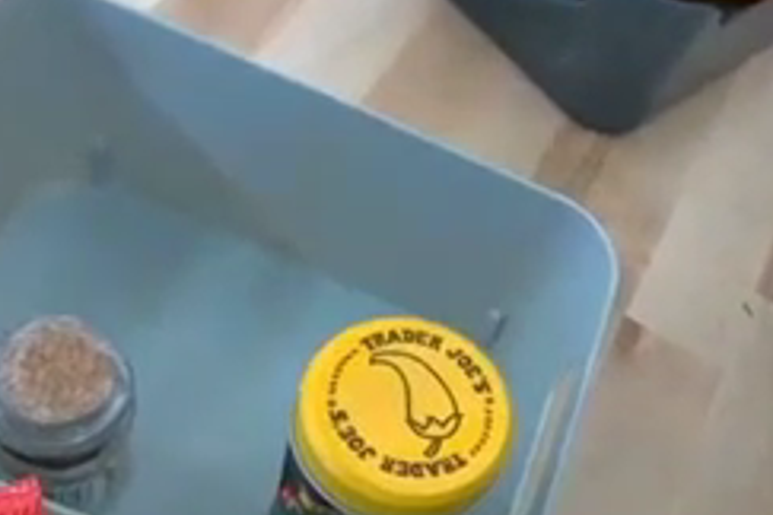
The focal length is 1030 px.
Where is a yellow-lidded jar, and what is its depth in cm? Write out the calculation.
Pixel: (405, 411)
Endpoints: (300, 398), (464, 514)
Size in pixels = √((464 - 300)² + (514 - 398)²) = 201 px
Physical size ≈ 4.3 cm
Distance from the camera = focal length · physical size / size in pixels = 1030 · 4.3 / 201 = 22.0 cm
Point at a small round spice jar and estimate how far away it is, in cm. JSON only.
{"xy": [49, 383], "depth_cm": 26.0}
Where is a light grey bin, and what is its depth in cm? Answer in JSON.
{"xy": [170, 198], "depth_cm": 35.3}
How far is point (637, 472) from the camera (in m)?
0.369
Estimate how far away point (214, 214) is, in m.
0.355
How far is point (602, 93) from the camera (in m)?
0.419
